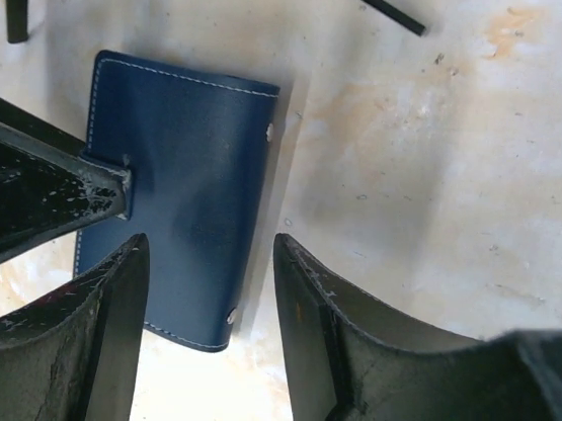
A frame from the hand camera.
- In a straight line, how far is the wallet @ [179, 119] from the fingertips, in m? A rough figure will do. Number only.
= 0.04
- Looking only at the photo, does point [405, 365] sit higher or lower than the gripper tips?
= lower
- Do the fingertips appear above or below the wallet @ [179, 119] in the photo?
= below
